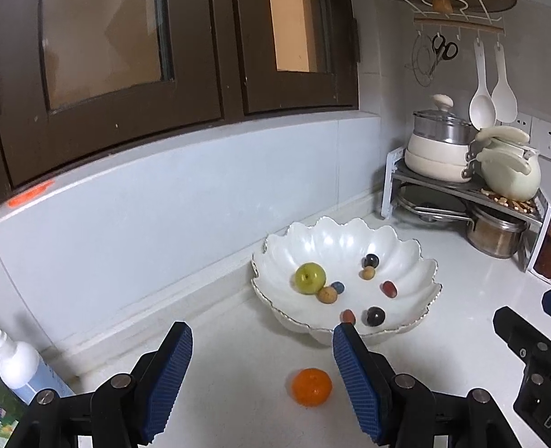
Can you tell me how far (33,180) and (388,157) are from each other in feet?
2.124

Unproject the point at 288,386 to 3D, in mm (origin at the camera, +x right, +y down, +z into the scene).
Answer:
(18, 191, 289)

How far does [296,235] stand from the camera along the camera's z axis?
49.1cm

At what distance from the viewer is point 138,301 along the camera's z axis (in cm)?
34.5

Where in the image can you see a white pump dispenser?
[13,360]

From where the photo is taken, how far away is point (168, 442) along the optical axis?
21.7cm

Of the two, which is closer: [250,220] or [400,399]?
[400,399]

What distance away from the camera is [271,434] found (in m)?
0.233

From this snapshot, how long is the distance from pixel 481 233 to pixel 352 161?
34.0 cm

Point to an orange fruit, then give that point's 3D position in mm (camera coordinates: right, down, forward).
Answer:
[311, 387], at (40, 171, 255)

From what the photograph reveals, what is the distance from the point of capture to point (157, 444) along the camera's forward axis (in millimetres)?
213

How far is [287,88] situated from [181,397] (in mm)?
535

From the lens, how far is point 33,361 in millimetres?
177

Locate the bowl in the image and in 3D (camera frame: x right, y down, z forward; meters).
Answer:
(425, 274), at (0.233, 0.072, 0.382)

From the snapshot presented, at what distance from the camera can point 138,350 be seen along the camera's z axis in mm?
337

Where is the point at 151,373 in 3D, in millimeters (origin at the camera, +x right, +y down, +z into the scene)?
(-40, 47, 73)

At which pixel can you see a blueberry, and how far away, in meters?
[337,288], 0.416 meters

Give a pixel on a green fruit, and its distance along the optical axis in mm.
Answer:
(310,277), 402 mm

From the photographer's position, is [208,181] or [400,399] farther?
[208,181]

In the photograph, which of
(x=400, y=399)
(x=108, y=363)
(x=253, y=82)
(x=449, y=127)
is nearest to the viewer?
(x=400, y=399)

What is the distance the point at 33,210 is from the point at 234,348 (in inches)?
12.17

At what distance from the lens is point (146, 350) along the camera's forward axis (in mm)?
337
